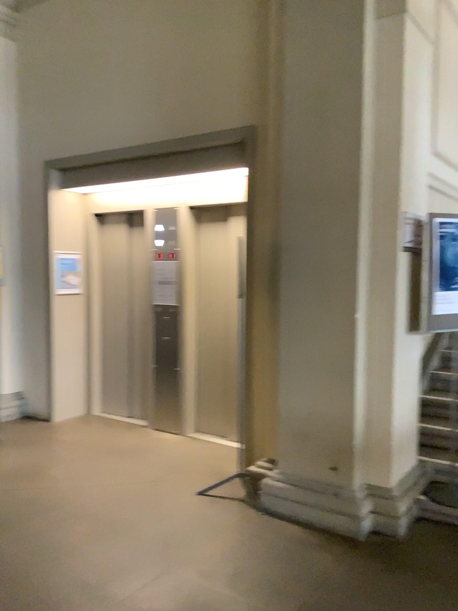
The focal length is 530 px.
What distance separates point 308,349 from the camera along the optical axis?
3.38 metres

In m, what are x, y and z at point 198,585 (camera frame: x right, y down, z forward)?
(-0.15, 1.41, 2.68)

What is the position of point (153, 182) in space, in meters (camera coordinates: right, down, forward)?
(-0.70, -1.15, 4.92)

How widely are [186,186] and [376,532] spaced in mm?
3205

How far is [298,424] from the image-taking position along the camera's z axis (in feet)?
11.3

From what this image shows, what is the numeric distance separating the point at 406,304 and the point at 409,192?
708mm

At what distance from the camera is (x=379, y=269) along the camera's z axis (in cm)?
327

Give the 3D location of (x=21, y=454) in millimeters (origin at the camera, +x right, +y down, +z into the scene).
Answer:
(-1732, 1244, 4429)

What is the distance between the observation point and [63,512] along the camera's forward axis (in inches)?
135

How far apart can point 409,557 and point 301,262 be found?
180 centimetres

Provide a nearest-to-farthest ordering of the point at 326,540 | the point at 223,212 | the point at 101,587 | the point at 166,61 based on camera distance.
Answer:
the point at 101,587, the point at 326,540, the point at 166,61, the point at 223,212

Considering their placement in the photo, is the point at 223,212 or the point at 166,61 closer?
the point at 166,61

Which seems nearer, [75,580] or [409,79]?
[75,580]

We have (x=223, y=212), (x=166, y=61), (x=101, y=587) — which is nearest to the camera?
(x=101, y=587)

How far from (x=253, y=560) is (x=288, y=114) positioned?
2659 mm

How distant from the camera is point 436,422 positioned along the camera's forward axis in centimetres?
401

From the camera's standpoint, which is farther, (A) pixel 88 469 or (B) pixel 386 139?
(A) pixel 88 469

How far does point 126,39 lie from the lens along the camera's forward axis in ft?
15.6

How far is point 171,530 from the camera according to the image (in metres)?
3.22

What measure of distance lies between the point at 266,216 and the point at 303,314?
799 mm

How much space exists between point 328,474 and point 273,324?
103cm

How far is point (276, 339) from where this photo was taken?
357 centimetres

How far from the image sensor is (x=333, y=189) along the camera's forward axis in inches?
127
